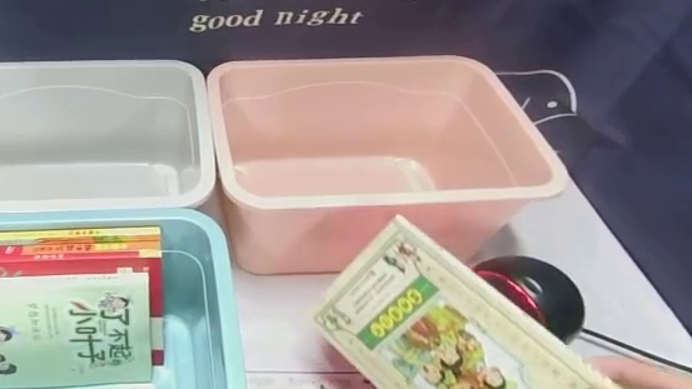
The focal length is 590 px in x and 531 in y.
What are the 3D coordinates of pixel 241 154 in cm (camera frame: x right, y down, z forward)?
(-13.0, -5.4, 74.8)

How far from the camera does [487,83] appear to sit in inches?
27.22

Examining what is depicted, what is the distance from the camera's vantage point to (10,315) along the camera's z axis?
0.45 m

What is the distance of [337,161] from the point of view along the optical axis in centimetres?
77.8

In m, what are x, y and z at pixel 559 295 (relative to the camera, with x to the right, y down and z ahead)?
(0.167, 0.089, 0.566)

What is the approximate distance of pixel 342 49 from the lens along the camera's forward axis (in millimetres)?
658

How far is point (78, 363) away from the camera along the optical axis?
0.51 m

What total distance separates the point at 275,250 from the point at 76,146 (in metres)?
0.31

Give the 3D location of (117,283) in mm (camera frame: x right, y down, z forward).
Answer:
(-185, 85, 472)

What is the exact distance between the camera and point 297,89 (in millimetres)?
687

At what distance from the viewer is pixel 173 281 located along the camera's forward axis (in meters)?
0.56

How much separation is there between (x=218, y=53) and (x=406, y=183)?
31.1 centimetres

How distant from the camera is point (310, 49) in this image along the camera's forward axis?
64.6 centimetres

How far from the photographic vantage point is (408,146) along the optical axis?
77.2 cm

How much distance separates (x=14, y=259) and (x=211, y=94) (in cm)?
27.0
